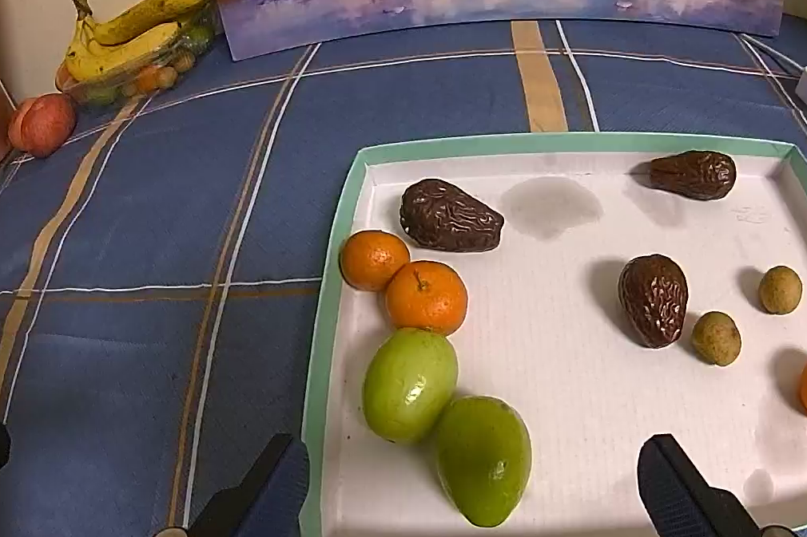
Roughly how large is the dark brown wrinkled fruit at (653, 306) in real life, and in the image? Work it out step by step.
Actual span ≈ 4.4 cm
Edge pixels: (653, 254), (653, 347)
Span in pixels = 347 − 254 = 93 px
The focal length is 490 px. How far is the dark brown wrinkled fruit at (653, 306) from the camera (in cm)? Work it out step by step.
Distance = focal length × actual span ÷ span in pixels = 490 × 4.4 ÷ 93 = 23.2 cm
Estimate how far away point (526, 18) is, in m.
0.408
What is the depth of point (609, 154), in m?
0.283
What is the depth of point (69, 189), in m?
0.352
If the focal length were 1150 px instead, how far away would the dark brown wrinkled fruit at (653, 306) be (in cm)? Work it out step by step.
Distance = focal length × actual span ÷ span in pixels = 1150 × 4.4 ÷ 93 = 54.4 cm
